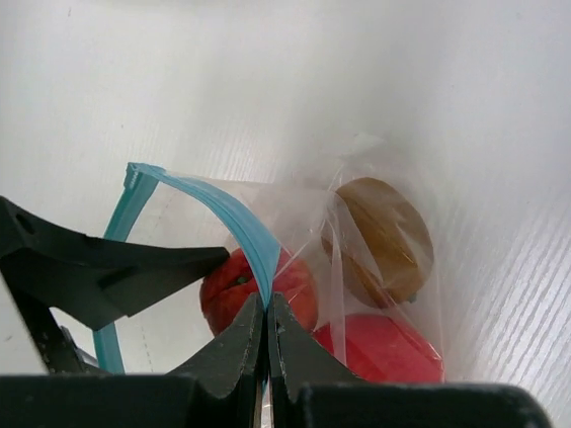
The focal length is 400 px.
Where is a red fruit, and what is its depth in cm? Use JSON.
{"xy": [388, 351], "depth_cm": 21.9}
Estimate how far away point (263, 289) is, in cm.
12.8
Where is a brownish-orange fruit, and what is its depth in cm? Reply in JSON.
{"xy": [392, 228], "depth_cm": 22.9}
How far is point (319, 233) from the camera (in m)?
0.241
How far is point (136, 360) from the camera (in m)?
0.328
